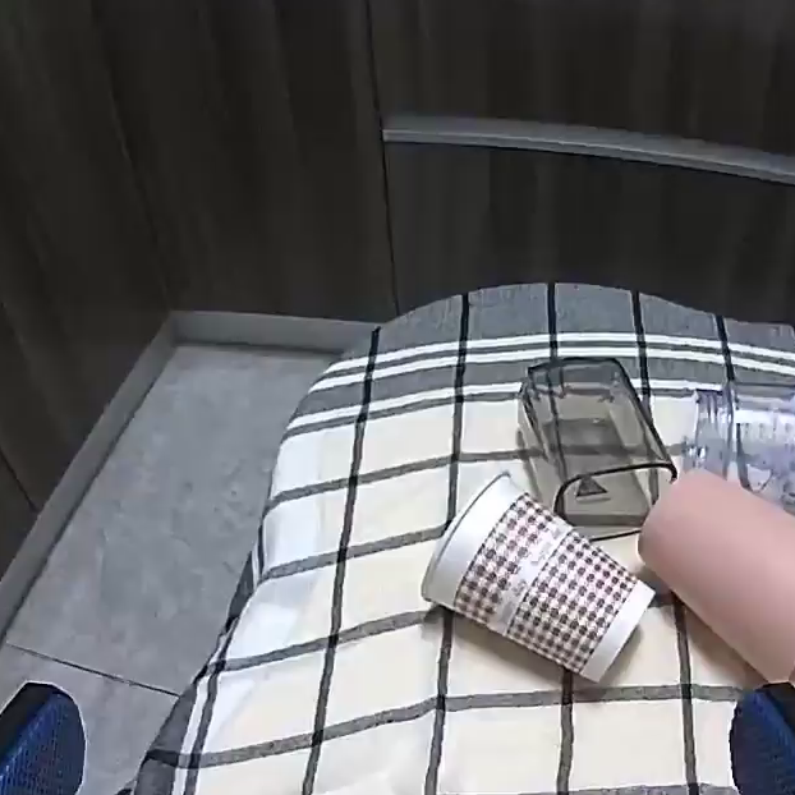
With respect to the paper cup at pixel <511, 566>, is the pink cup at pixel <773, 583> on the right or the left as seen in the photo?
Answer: right
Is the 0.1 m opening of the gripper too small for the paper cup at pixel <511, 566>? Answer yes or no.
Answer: no
